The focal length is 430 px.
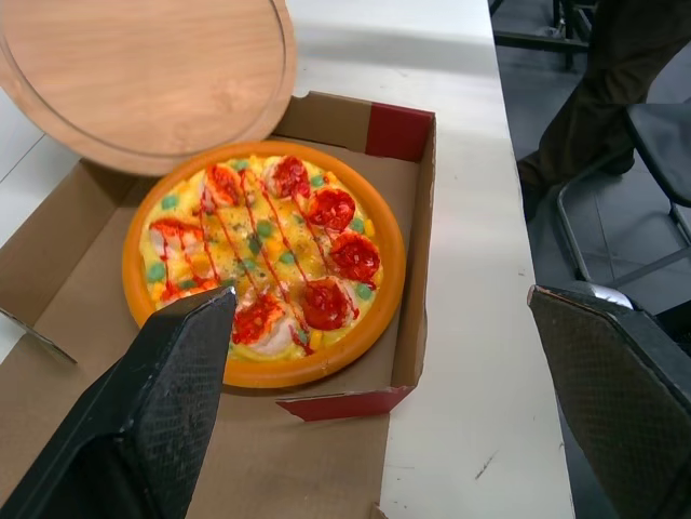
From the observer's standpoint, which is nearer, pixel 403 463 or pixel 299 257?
pixel 403 463

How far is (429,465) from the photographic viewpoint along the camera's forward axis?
207mm

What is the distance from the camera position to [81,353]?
225 mm

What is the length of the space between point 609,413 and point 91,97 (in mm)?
301

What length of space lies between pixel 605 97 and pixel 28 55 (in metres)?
1.166

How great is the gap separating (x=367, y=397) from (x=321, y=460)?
43 millimetres

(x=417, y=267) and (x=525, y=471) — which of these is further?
(x=417, y=267)

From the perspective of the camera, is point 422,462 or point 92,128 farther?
point 92,128

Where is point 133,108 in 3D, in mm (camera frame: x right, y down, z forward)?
(-137, -98, 272)

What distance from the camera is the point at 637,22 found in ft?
2.923

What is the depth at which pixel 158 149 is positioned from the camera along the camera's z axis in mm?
279

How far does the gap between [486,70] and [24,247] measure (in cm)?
42.3

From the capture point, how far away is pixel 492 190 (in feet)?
1.071

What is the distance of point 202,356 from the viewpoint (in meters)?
0.079

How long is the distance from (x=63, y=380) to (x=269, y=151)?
7.09 inches

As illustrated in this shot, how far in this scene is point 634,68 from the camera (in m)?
0.953

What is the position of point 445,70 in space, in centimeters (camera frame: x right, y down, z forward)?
(10.0, -19.0, 42.6)

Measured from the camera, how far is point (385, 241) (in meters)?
0.262

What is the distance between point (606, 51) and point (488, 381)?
105.5cm

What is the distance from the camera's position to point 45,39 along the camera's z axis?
0.246m

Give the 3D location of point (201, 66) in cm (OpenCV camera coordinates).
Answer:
(-10.1, -13.5, 29.4)
